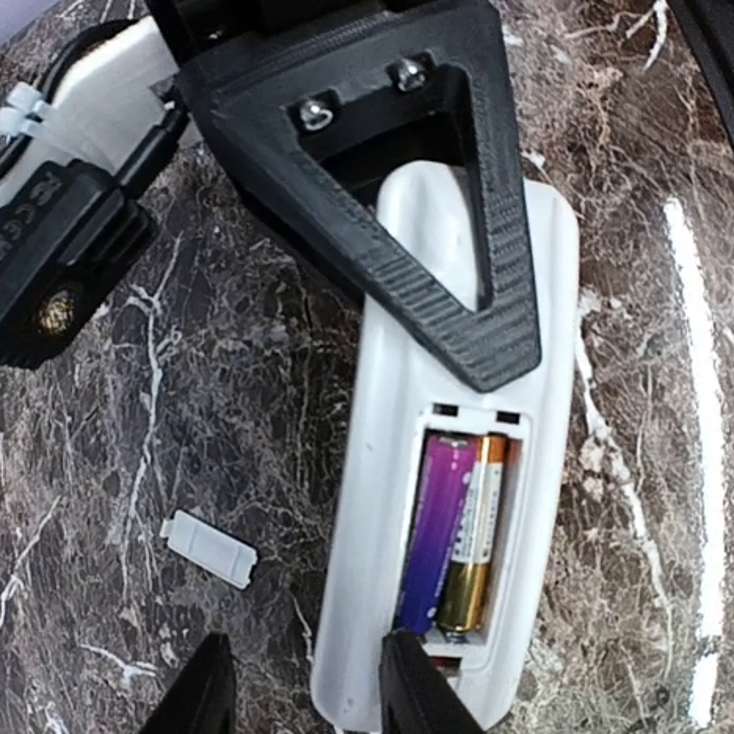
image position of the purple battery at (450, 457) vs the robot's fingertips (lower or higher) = higher
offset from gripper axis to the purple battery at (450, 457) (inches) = 1.1 right; 1.1 up
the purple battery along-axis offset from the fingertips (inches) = 1.0
